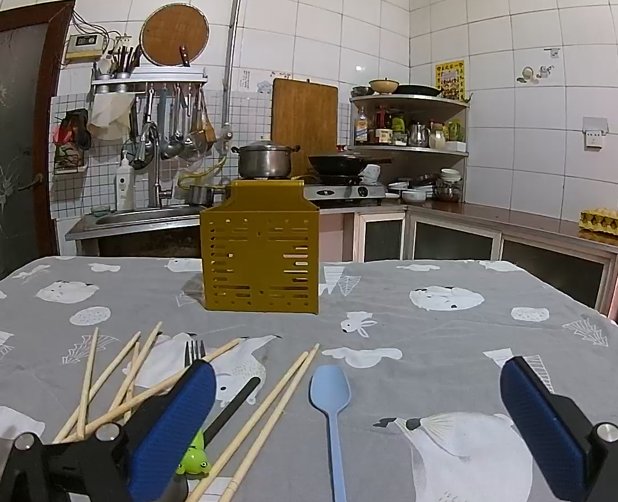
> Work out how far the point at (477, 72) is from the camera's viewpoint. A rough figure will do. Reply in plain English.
It's roughly 1.7 m from the lens.
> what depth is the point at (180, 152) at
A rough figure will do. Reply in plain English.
Approximately 1.5 m.
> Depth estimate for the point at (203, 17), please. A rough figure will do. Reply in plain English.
I'd estimate 1.4 m.
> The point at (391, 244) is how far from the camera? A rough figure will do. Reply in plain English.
Its depth is about 1.7 m.
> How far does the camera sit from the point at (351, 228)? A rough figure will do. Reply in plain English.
1.5 m or so.
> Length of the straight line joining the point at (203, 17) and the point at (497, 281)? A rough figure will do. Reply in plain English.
Straight line: 1.8 m.
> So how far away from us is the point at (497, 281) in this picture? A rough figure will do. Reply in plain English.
Approximately 0.5 m.
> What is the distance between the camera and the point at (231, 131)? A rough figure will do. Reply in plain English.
The point at (231, 131) sits about 1.7 m away.
